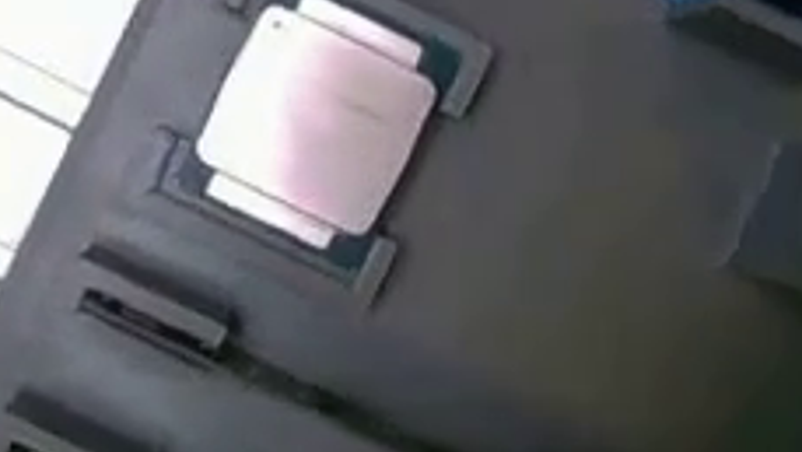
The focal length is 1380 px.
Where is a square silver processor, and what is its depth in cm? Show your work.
Pixel: (327, 99)
Edge pixels: (265, 222), (366, 22)
Apparent size = sqrt((366 - 265)**2 + (222 - 22)**2) = 224 px
True size ~ 4.8 cm
Distance from the camera = focal length * true size / apparent size = 1380 * 4.8 / 224 = 29.6 cm
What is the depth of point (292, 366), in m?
0.309
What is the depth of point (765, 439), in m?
0.309
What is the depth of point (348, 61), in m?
0.295
